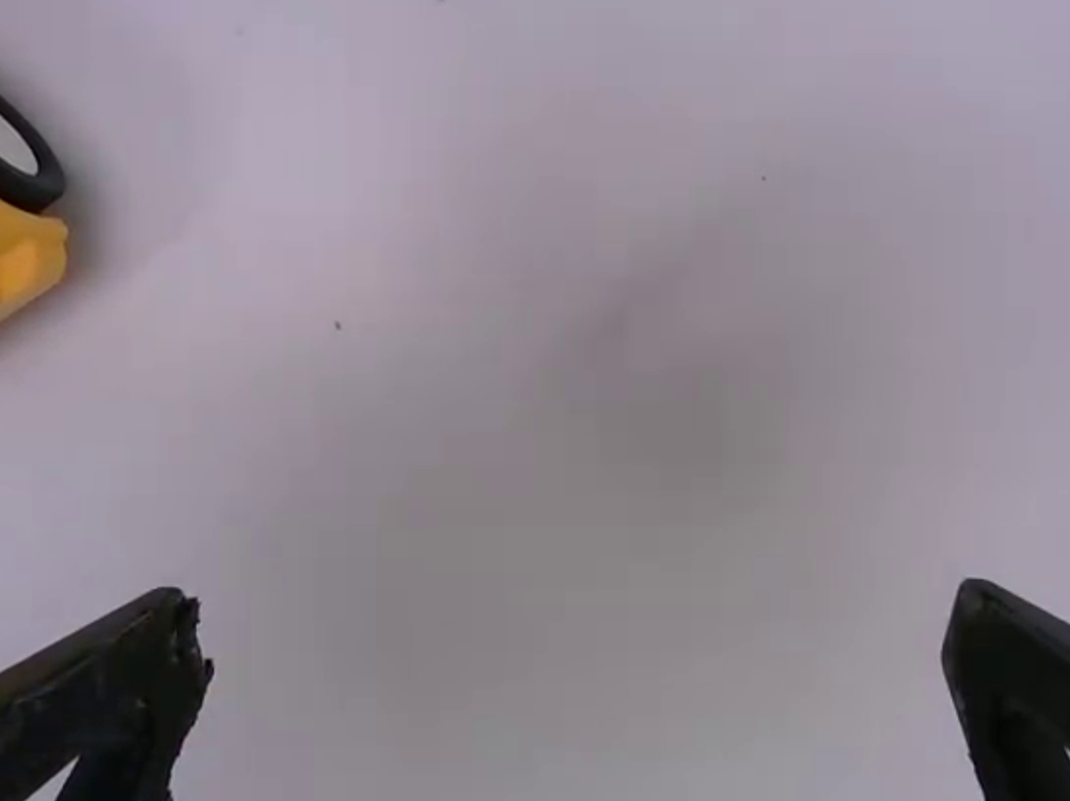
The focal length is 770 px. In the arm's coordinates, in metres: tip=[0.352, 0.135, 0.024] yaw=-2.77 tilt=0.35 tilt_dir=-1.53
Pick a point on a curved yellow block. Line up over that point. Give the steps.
Curved yellow block: at (0, 254)
Where the gripper would land: (537, 482)
Error right in the picture ≈ -0.085 m
Error up in the picture ≈ 0.047 m
Picture right, in the arm's axes = (cos(yaw), sin(yaw)) = (cos(-2.77), sin(-2.77)) = (-0.932, -0.363)
Picture up, in the arm's axes = (-sin(yaw), cos(yaw)) = (0.363, -0.932)
Move = error right * picture right + error up * picture up = -0.085 * (-0.932, -0.363) + 0.047 * (0.363, -0.932) = (0.096, -0.013) m
Goal = tip + move = (0.352, 0.135) + (0.096, -0.013) = (0.448, 0.122) m
Distance to move = sqrt(0.096^2 + (-0.013)^2) = 0.097 m
Lined up before moving (within 0.02 m)? 0.097 >= 0.02, so no
